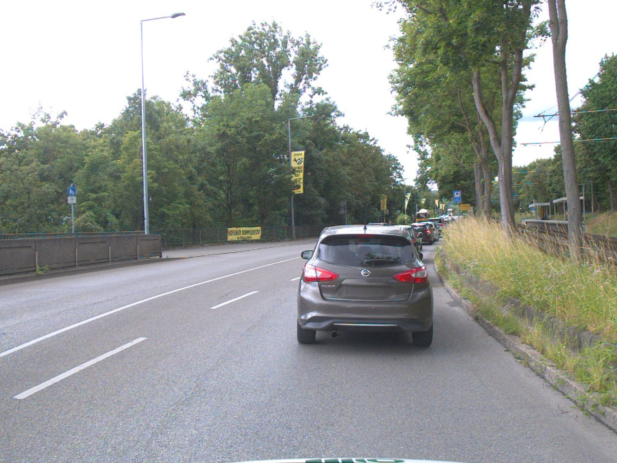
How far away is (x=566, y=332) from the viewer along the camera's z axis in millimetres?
7318

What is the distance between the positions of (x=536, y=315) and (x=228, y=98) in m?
54.5

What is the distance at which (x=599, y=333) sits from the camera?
655 centimetres

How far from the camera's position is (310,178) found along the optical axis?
66947 mm

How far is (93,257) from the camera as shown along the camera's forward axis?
20778mm

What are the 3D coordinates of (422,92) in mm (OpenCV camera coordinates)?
(4966, -5774, 26903)

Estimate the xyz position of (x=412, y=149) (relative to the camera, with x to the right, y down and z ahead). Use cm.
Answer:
(732, -552, 4386)

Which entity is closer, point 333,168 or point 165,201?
point 165,201

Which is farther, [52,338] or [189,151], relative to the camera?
[189,151]

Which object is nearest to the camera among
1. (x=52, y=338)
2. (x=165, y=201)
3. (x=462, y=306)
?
(x=52, y=338)

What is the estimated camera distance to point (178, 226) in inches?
1617

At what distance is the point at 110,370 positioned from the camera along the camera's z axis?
21.8 feet

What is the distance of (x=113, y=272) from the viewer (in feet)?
65.2

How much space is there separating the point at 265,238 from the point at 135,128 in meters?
13.4

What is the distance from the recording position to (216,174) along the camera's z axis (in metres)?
51.2

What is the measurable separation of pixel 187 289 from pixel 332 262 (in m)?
7.59

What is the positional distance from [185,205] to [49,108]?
10.1 meters

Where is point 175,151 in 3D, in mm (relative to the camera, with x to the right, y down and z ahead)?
(-9055, -5201, 42694)

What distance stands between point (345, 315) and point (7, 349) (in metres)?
4.14

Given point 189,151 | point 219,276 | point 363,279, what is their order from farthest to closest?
point 189,151, point 219,276, point 363,279

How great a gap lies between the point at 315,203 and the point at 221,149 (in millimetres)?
13135

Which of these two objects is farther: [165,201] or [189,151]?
[189,151]

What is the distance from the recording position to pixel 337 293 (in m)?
7.65
